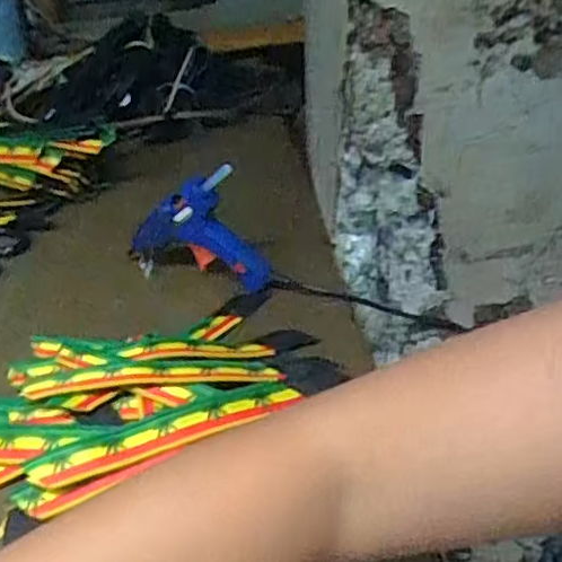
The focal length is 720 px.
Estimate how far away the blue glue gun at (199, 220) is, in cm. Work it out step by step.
Endpoints: (217, 169), (262, 289)
Physical span ≈ 11.1 cm
Apparent span = √((262 − 217)² + (289 − 169)²) = 128 px
Distance = focal length × physical span / apparent span = 720 × 11.1 / 128 = 62.4 cm
